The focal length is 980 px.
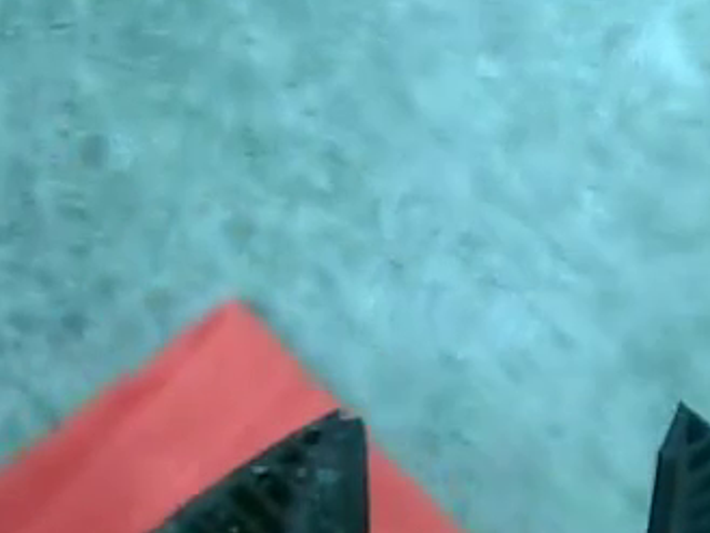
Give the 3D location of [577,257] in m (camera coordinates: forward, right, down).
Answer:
(0.179, 0.041, -0.002)

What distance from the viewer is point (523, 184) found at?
0.575 ft

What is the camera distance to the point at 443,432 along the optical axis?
0.176 metres

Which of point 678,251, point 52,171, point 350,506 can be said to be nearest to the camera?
point 350,506

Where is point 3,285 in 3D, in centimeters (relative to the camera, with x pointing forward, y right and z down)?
(15.4, -5.3, 0.3)

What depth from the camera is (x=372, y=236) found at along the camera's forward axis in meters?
0.168

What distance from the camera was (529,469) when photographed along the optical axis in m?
0.181

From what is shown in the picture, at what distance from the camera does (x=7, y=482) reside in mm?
155

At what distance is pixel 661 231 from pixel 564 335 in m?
0.028

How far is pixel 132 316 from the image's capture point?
159 millimetres

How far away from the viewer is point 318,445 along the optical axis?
0.124 metres

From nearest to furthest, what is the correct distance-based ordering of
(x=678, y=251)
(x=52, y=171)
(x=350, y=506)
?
(x=350, y=506)
(x=52, y=171)
(x=678, y=251)

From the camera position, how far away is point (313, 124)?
16.4cm

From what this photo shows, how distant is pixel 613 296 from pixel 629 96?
0.122 feet

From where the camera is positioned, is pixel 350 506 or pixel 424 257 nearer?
pixel 350 506

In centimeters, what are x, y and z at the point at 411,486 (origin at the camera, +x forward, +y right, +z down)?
(17.4, 1.0, 3.9)

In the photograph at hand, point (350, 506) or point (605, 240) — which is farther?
point (605, 240)

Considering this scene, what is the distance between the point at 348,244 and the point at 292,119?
0.023 metres

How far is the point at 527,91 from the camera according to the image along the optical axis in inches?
6.86

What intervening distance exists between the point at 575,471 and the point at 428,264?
0.167 ft

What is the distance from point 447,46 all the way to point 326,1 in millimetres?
22

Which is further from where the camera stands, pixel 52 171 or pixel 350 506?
pixel 52 171
